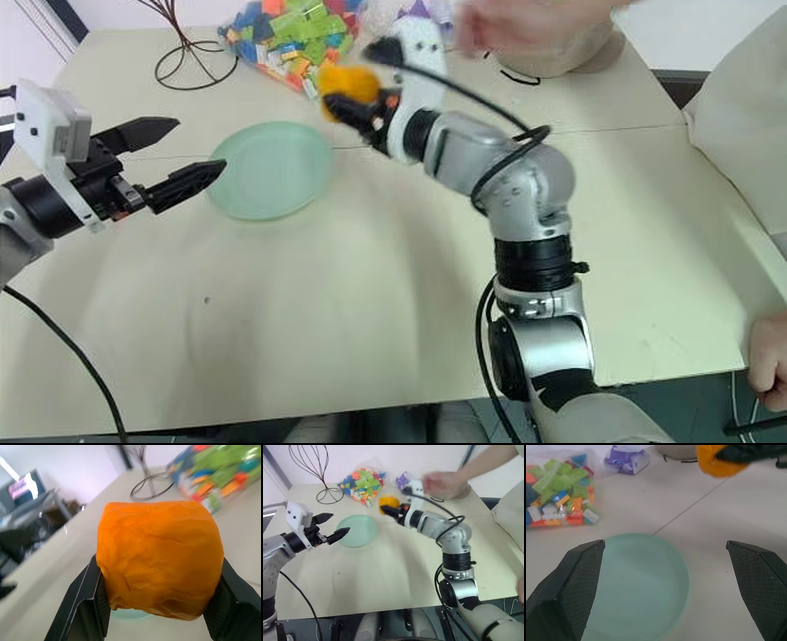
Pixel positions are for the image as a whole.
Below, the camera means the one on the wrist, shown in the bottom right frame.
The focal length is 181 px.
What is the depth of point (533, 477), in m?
0.41
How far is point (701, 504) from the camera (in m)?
0.42
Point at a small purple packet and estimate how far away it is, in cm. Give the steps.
Location: (627, 459)
Opposite edges: (607, 453), (646, 466)
Size in pixels = sqrt((646 - 607)**2 + (466 - 453)**2) = 41 px
Real size ~ 13.6 cm
Distance = focal length * real size / size in pixels = 181 * 13.6 / 41 = 60.0 cm
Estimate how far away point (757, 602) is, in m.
0.07
